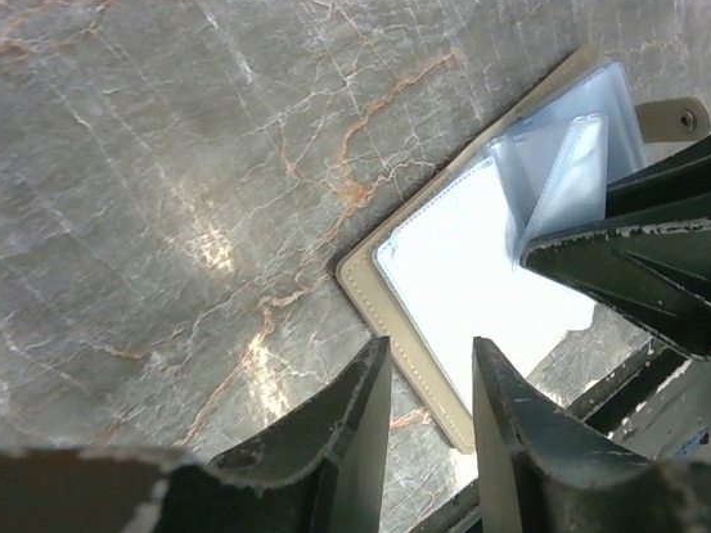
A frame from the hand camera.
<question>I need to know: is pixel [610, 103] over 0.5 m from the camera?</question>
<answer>no</answer>
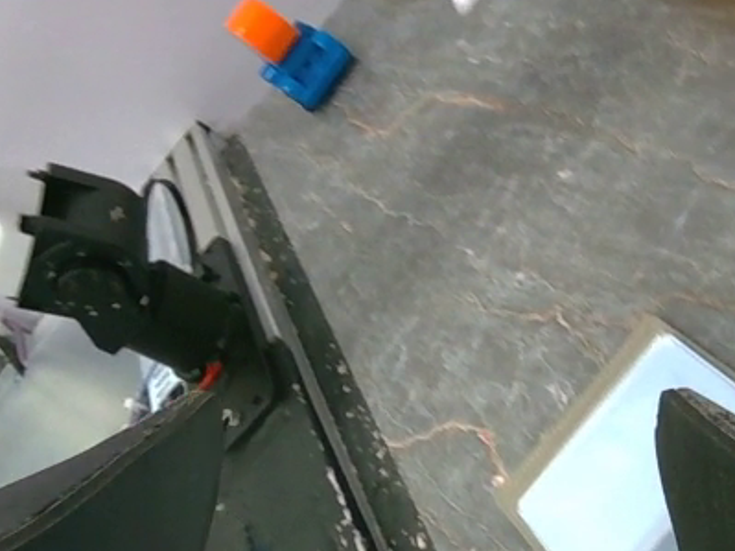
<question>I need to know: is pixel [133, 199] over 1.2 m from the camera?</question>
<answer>no</answer>
